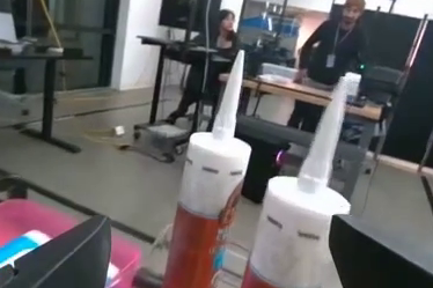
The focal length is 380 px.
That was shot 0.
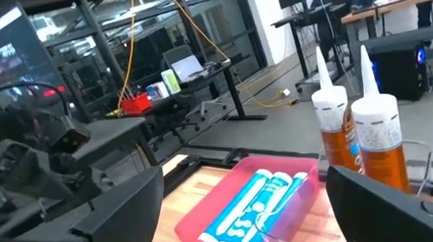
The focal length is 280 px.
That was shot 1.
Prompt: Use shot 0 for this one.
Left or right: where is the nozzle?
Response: right

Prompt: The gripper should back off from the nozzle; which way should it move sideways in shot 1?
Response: left

